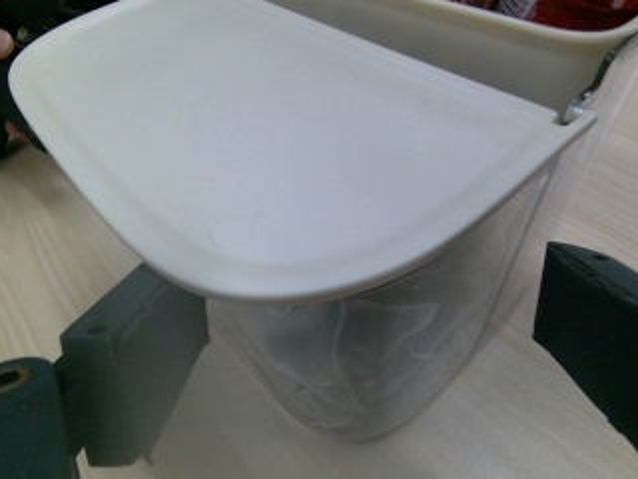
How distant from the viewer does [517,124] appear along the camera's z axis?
103 millimetres

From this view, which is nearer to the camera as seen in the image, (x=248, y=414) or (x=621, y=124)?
(x=248, y=414)

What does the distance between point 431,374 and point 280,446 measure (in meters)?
0.069

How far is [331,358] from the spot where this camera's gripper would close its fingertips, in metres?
0.027

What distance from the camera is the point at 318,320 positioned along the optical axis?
0.354ft

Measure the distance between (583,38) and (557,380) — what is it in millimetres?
142

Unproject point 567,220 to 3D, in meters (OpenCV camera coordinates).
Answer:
(0.138, -0.011, 0.235)

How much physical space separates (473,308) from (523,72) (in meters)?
0.070

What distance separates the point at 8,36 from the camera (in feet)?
0.804

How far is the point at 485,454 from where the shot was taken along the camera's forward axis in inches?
6.41

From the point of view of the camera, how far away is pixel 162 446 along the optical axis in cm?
17.8

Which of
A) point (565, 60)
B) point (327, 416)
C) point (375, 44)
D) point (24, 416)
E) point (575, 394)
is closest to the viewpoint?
point (24, 416)

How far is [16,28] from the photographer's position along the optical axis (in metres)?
0.258

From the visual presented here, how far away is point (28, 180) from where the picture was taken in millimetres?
315

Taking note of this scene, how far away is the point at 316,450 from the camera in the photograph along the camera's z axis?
0.171 m

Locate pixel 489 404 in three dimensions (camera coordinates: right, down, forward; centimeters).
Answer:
(7.0, 6.7, 17.5)

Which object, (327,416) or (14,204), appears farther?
(14,204)

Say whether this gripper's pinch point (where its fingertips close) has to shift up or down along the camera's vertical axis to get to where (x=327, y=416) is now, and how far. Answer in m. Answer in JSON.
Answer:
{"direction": "down", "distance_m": 0.055}

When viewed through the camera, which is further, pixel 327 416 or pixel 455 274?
pixel 327 416

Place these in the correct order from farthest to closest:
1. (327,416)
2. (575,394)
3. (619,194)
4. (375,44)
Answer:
(619,194), (575,394), (327,416), (375,44)

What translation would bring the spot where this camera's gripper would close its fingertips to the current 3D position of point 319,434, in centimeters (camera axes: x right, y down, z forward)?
(-1.2, 7.2, 6.2)

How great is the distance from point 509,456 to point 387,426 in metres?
0.048

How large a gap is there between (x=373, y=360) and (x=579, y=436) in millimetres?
106

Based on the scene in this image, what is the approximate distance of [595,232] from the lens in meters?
0.227

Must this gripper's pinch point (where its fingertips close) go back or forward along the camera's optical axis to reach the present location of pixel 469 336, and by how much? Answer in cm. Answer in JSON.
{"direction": "forward", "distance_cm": 4.5}

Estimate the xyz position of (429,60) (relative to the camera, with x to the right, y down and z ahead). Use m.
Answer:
(0.032, -0.052, 0.124)
